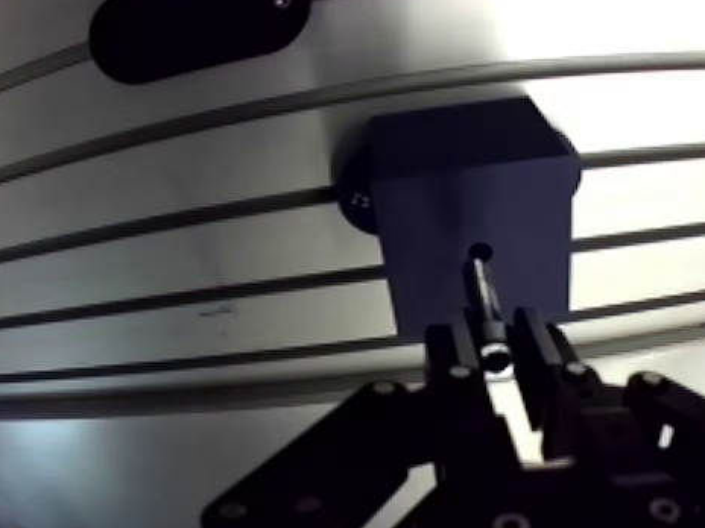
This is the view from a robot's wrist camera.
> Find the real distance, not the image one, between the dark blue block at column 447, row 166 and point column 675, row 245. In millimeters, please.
176
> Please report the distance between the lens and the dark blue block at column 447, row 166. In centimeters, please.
20.7
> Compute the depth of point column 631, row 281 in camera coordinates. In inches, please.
12.2
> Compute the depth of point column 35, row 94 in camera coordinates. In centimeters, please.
26.0
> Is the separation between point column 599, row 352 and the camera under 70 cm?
yes
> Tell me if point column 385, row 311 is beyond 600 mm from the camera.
no
